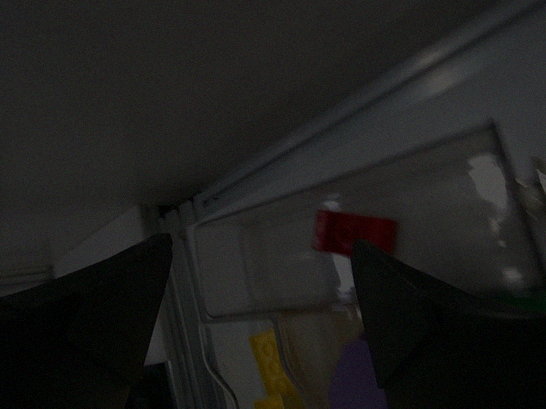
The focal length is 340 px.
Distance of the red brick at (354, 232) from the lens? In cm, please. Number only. 24.0
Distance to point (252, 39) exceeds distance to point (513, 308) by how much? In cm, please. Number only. 14.3
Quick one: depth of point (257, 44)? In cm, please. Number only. 22.1
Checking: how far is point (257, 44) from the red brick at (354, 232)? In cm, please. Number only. 14.5
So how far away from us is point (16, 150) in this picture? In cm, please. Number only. 25.8
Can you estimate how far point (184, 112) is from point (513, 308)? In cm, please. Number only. 25.3
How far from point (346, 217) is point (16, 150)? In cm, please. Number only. 26.0
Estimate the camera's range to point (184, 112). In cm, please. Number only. 27.0
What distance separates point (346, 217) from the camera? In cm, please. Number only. 24.7
